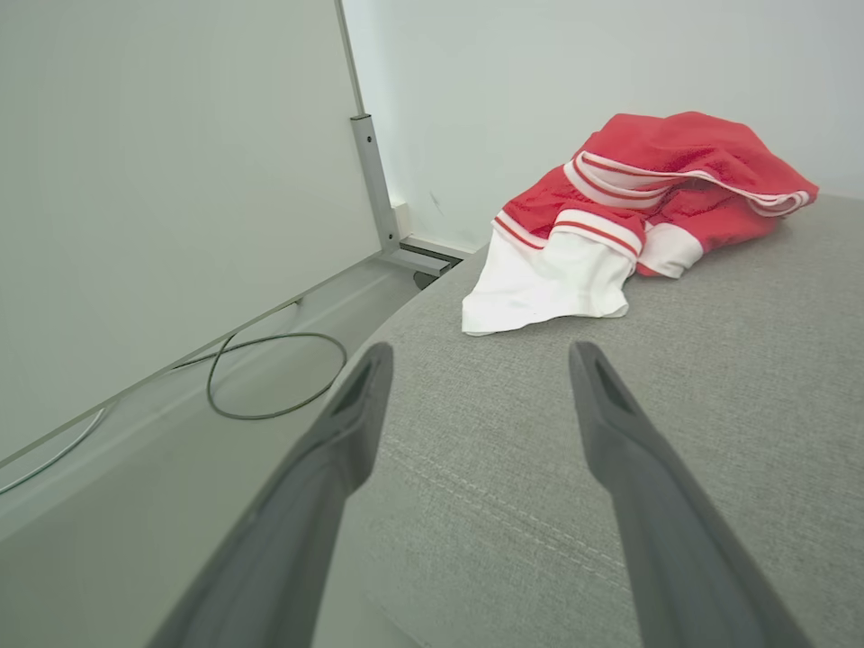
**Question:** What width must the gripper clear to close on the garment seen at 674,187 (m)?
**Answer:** 0.109 meters

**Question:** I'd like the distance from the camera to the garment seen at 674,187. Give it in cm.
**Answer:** 34.2 centimeters

